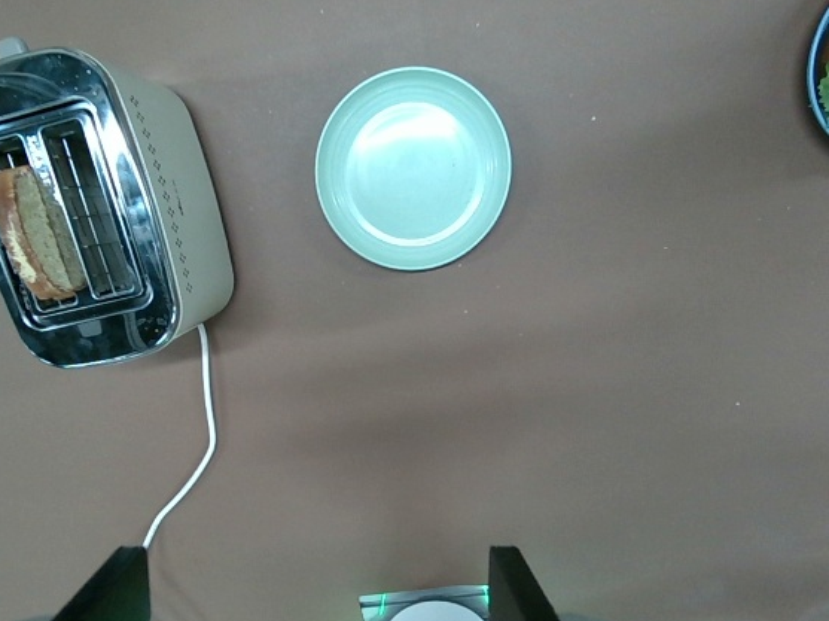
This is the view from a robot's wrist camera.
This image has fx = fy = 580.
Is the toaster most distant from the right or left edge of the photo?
Right.
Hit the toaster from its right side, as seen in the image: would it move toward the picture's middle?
No.
